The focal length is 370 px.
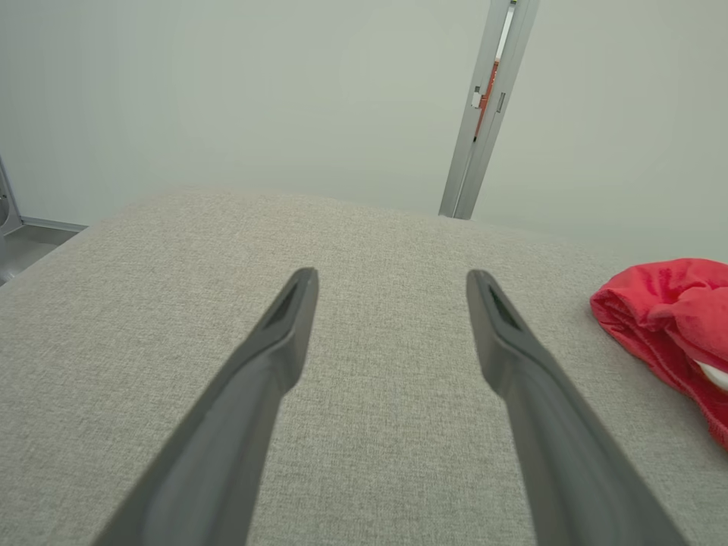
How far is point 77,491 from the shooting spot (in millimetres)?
174

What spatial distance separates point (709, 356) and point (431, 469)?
0.621 feet

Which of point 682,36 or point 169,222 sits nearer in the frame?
point 169,222

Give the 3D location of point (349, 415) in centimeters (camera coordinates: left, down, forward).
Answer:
(0.8, 8.3, 21.8)

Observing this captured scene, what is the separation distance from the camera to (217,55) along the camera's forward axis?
0.668m

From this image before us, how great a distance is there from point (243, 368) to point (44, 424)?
0.198 m

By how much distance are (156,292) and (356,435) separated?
0.622ft

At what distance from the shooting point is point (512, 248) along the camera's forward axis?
413 mm

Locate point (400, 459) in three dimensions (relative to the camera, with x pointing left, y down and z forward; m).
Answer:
(-0.020, 0.101, 0.202)

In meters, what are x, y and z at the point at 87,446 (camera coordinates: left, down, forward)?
(0.141, 0.088, 0.190)

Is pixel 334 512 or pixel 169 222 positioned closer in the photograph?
pixel 334 512

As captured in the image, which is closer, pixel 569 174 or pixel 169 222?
pixel 169 222

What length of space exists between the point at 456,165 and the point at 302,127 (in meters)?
0.318

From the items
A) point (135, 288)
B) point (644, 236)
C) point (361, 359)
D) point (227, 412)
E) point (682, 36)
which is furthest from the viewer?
point (644, 236)

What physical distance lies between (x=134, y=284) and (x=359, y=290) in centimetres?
17.7

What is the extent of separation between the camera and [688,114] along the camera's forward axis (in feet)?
2.103

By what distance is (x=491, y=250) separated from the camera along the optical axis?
0.401m

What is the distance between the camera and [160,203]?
0.414m

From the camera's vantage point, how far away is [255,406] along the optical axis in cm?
7.1

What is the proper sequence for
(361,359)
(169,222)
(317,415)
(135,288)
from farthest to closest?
(169,222), (135,288), (361,359), (317,415)

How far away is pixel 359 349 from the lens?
25.7cm

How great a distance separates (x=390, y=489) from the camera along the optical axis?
19.0 centimetres

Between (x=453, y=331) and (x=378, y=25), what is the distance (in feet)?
1.919
